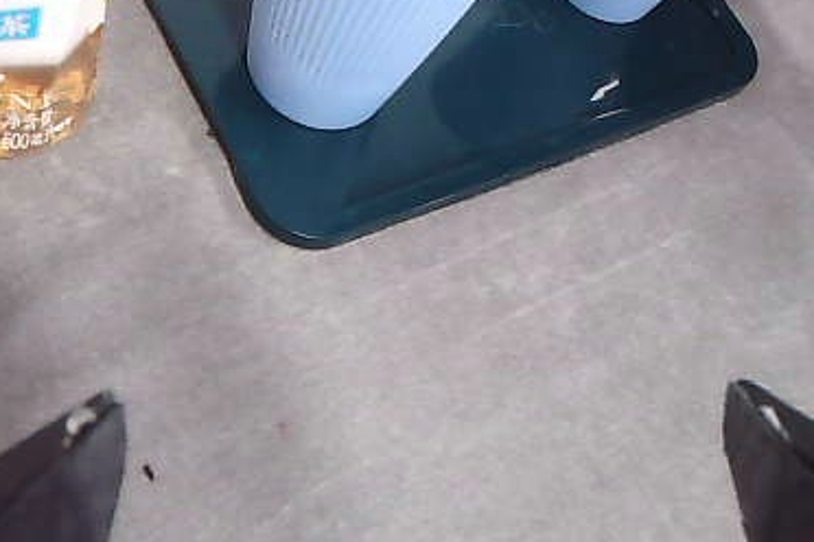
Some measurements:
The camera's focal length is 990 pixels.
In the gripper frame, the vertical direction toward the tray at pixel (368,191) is down.
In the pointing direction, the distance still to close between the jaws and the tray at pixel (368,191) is 24.3 cm.
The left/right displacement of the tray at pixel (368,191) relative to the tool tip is 2.3 cm to the left.
